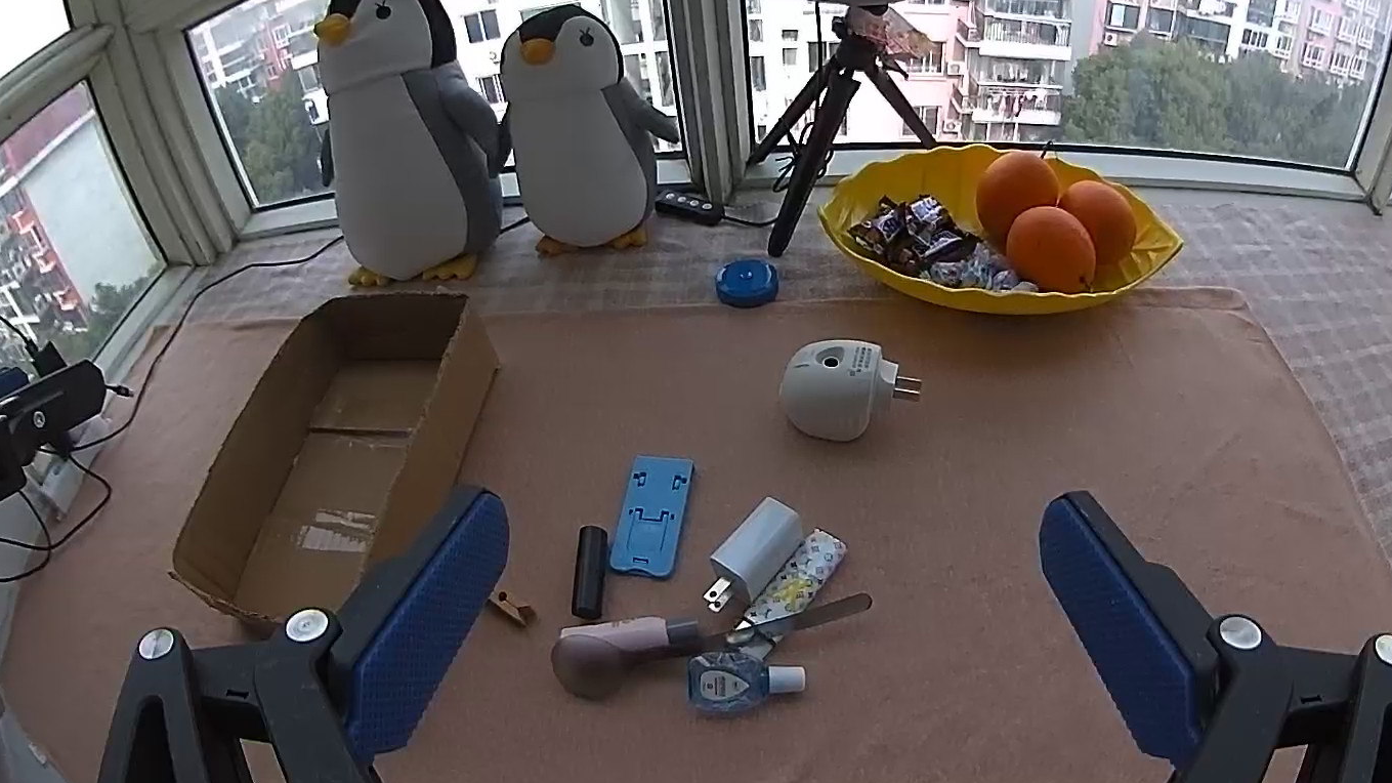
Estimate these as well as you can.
Query: To line the white charger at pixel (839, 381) up vertically with the black cylinder at pixel (594, 543) in the picture, must the white charger slide to the right?
Result: No.
Query: In the camera image, which way should you not move to go from the white charger toward the black cylinder at pixel (594, 543), right or left?
Result: Right.
Query: Which direction should the small blue bottle at pixel (725, 682) be pushed, toward the camera or away from the camera, so it ends up the same distance from the lens as the blue disc?
Result: Away from the camera.
